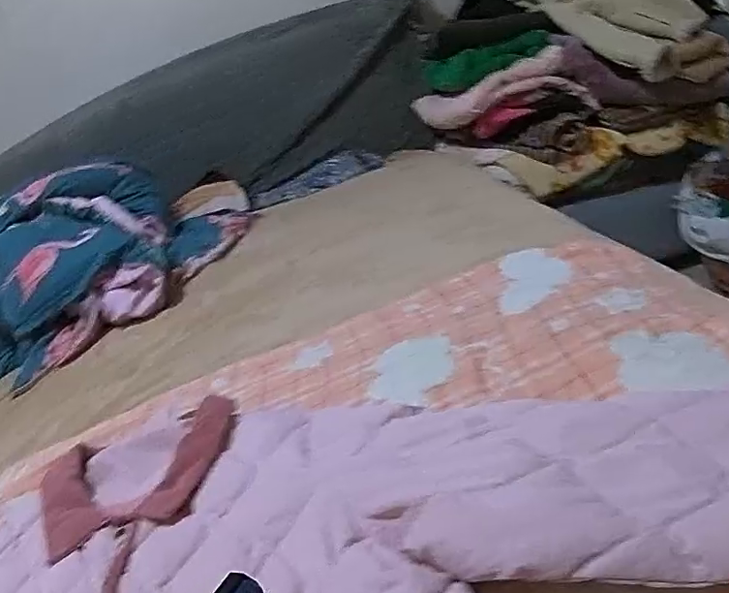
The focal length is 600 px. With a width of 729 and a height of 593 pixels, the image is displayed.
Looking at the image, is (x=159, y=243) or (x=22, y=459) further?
(x=159, y=243)

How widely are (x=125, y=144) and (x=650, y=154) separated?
5.664 feet

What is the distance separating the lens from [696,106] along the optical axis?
148.8 centimetres

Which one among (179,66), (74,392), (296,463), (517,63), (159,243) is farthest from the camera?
(179,66)

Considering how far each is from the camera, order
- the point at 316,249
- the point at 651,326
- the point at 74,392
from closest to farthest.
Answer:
the point at 651,326 → the point at 74,392 → the point at 316,249

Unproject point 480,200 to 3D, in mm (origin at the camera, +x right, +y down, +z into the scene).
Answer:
(216, -189, 1127)

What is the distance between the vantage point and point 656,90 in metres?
1.459

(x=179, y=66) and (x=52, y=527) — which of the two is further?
(x=179, y=66)

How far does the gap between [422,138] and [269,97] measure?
557 mm

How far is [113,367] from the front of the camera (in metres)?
0.987

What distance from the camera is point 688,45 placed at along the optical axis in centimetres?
139.4

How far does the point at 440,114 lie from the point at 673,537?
1.763 meters

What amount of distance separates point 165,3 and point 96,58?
328 mm

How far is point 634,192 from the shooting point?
4.995ft

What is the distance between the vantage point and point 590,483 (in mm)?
294

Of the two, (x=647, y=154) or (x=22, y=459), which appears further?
(x=647, y=154)

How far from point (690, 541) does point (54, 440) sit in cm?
85.2

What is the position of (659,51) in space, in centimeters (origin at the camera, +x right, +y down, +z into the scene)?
(72.8, -69.4, 135.8)

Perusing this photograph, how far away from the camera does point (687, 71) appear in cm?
139.9

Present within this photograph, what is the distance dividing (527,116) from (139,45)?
1505mm

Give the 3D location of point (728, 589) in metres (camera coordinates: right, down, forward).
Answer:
(0.179, 0.144, 0.229)

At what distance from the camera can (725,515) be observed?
24.1cm

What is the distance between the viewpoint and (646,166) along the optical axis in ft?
4.984
